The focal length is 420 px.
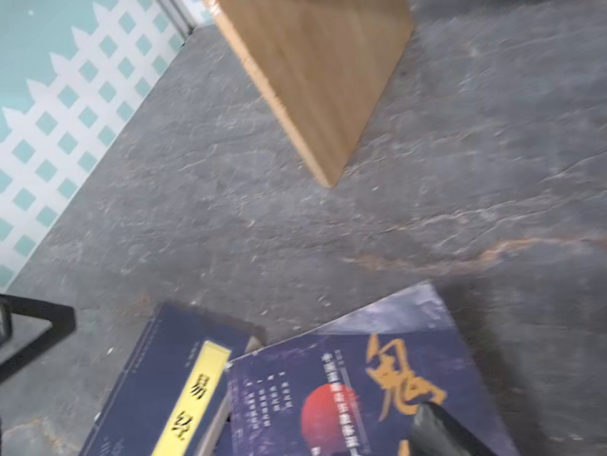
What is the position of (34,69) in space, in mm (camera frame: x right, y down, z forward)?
(-452, -249, 606)

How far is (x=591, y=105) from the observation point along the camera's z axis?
33.6cm

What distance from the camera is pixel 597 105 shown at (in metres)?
0.334

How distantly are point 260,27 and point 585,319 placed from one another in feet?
0.818

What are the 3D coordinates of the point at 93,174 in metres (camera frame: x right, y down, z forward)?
(-0.350, -0.082, 0.633)

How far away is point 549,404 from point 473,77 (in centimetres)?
24.6

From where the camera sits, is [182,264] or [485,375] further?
[182,264]

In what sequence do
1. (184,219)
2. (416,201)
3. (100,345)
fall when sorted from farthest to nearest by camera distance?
(184,219)
(100,345)
(416,201)

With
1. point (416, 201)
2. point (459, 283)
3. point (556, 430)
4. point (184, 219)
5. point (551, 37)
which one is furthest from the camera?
point (184, 219)

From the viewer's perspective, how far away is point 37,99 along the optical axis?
61.9 centimetres

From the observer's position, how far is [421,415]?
0.101 m

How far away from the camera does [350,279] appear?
341 mm

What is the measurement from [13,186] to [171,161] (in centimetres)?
31.7

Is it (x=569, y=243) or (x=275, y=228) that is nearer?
(x=569, y=243)

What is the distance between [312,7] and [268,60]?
6.3 cm

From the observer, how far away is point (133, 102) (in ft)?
2.513

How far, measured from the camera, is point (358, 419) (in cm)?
26.6

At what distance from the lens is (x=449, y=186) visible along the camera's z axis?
0.348 meters

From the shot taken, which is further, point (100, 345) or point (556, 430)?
point (100, 345)

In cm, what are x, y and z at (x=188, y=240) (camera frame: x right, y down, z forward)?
(-12.9, 1.3, 44.5)

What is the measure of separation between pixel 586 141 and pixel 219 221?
29.9cm

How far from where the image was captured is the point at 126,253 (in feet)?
1.583

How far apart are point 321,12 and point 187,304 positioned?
26.9 centimetres
